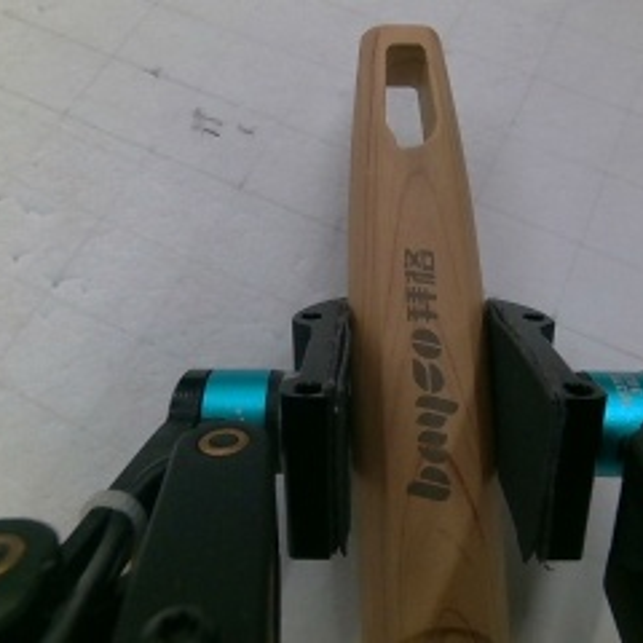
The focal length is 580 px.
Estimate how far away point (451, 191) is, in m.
0.089
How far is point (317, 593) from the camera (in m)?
0.097
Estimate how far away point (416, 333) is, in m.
0.081
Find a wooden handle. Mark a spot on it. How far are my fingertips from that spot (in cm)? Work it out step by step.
Where the fingertips would meet: pixel (415, 353), depth ≈ 11.2 cm
Wooden handle: pixel (430, 547), depth ≈ 7.2 cm
Ahead = object depth − fingertip depth = 7.2 − 11.2 = -4.0 cm
Right of the fingertips ≈ -0.2 cm
Down from the fingertips ≈ 2.2 cm
Straight-line distance = √(ahead² + right² + down²) = √((-4.0)² + (-0.2)² + 2.2²) = 4.6 cm
